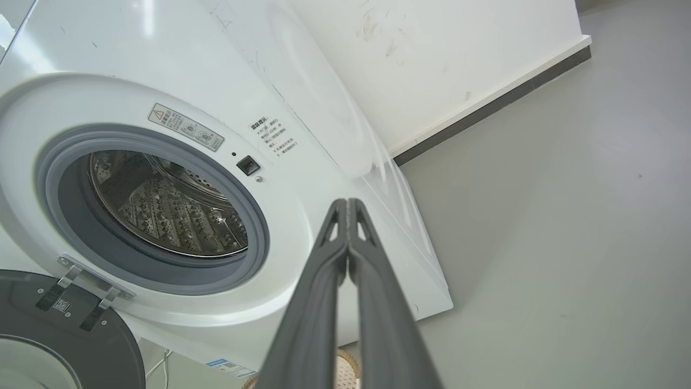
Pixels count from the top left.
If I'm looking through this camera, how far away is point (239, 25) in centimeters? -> 27.3cm or so.
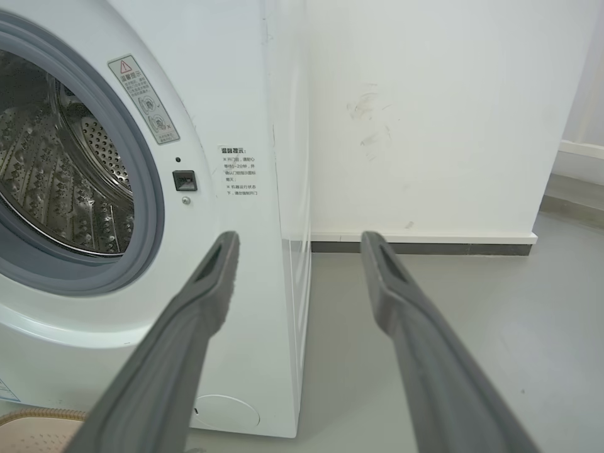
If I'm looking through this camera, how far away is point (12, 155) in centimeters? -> 57.4cm or so.
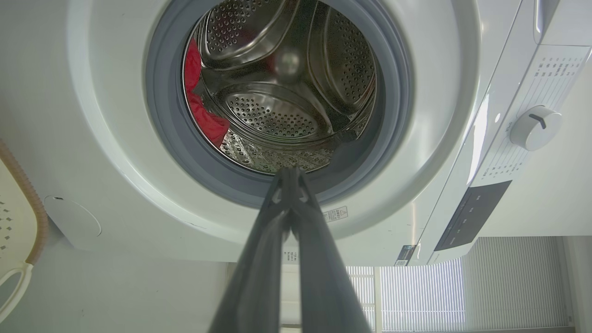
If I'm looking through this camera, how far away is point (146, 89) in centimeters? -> 29.8cm or so.
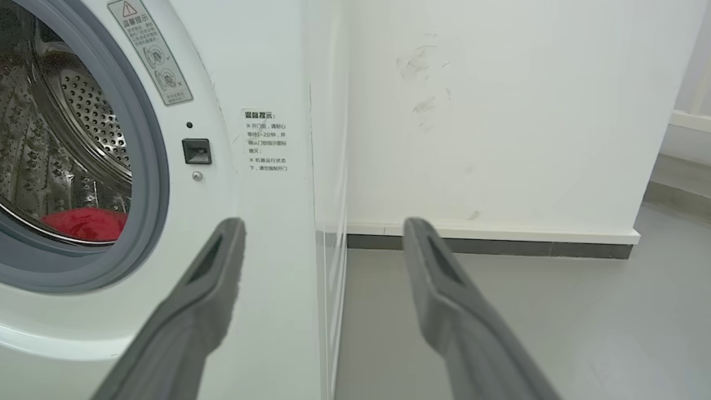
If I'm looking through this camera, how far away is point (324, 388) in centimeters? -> 45.7cm or so.
